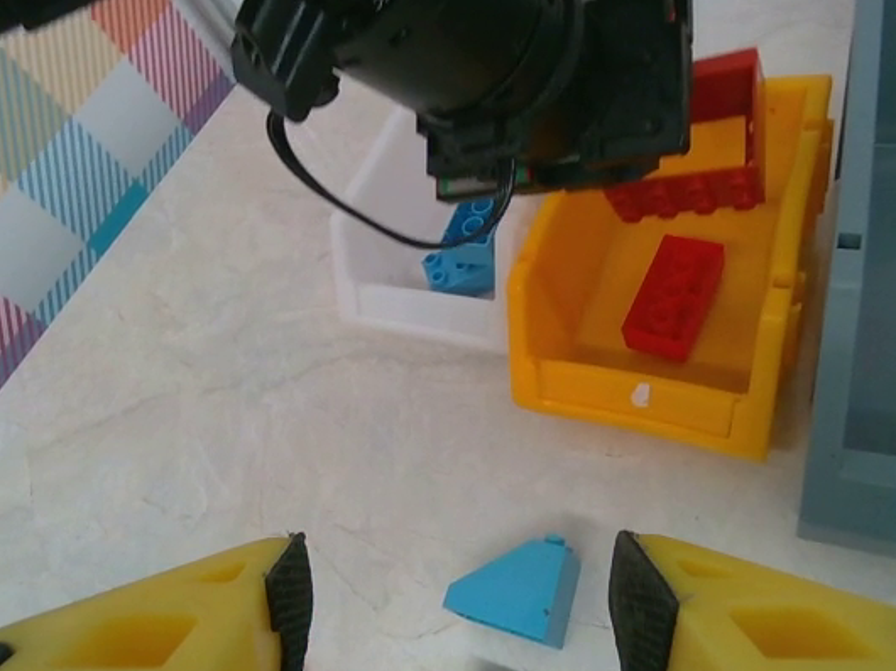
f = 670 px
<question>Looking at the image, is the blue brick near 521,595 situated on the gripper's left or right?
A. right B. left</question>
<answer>A</answer>
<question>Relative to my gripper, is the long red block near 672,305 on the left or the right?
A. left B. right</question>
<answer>B</answer>
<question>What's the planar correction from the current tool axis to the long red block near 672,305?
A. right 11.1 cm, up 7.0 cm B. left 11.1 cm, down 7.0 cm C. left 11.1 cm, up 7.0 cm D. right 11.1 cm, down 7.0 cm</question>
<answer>D</answer>
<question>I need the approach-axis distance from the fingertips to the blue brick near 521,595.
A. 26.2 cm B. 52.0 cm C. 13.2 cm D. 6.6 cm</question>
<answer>C</answer>
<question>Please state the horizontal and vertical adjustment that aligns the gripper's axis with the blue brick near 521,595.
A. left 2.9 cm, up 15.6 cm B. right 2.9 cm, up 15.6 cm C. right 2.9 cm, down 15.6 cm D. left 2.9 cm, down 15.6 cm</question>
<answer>C</answer>
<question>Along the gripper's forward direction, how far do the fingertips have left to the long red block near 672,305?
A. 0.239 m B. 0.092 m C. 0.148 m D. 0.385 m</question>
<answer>A</answer>
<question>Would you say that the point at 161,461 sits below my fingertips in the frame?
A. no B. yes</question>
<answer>A</answer>
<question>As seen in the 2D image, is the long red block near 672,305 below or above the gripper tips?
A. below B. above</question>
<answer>B</answer>
